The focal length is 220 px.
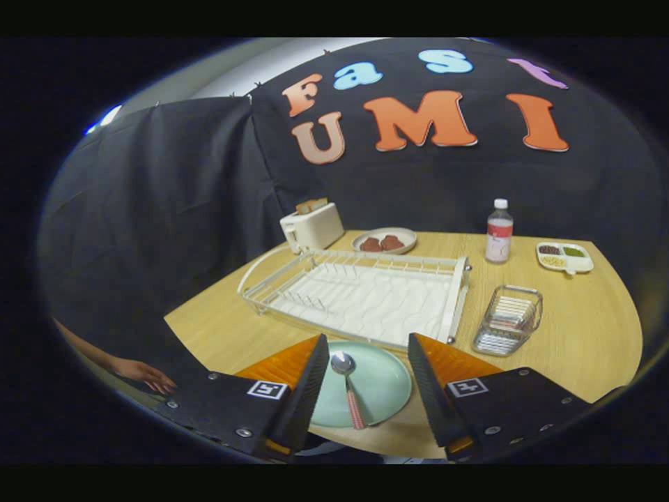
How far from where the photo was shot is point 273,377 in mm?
90

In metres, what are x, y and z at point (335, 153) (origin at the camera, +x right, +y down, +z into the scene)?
(-0.003, -0.388, 0.823)

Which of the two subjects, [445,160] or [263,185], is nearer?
[445,160]

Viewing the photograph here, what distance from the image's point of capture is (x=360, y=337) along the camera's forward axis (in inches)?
13.49

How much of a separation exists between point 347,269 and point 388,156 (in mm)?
428

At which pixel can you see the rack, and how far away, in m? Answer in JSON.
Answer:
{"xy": [362, 296], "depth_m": 0.473}

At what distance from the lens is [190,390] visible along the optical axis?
6.3 centimetres

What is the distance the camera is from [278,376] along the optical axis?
0.092m

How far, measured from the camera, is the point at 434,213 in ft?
2.289

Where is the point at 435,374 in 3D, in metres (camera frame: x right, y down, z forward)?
(0.045, 0.056, 0.082)

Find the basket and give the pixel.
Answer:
(509, 319)

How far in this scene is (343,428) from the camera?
214 mm

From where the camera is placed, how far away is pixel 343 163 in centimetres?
82.6

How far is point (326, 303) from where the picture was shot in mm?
485

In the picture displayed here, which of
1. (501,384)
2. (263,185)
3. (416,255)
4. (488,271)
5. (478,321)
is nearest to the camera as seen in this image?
(501,384)

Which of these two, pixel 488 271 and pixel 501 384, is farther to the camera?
pixel 488 271

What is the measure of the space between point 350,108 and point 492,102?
49.4 centimetres

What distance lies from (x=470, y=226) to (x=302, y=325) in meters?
0.598

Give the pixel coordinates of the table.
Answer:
(578, 335)

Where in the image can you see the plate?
(365,384)

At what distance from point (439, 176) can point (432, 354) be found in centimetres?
68.2
